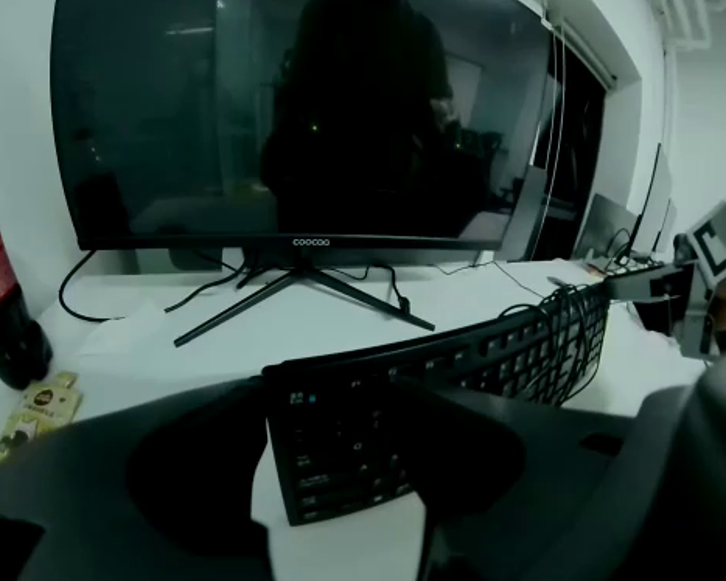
Seen from the camera, the surface at (537, 196) lies at a depth of 19 inches.
A straight line from the surface at (537, 196) to the surface at (261, 309) would be 26 inches long.
In camera coordinates, the surface at (403, 333) has a depth of 13 inches.
